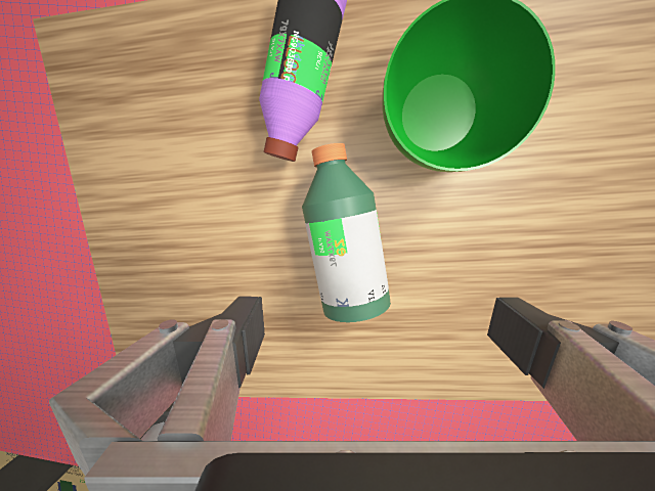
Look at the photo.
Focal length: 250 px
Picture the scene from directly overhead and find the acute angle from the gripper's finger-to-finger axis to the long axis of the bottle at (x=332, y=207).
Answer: approximately 79°
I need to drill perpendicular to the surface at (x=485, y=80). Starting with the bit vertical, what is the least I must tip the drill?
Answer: approximately 52°
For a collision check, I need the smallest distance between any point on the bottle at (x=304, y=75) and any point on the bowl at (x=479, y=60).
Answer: approximately 2 inches
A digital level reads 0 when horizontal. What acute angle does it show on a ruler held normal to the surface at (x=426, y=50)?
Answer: approximately 29°
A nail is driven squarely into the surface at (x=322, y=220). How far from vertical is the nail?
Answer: approximately 23°
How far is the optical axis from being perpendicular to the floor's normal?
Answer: approximately 78°
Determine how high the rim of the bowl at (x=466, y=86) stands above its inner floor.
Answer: approximately 2 inches
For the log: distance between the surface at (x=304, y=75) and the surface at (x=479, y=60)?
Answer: approximately 6 inches
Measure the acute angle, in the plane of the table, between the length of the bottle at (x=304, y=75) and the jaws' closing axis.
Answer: approximately 75°
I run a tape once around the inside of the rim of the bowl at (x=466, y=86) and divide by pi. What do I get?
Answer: approximately 4 inches
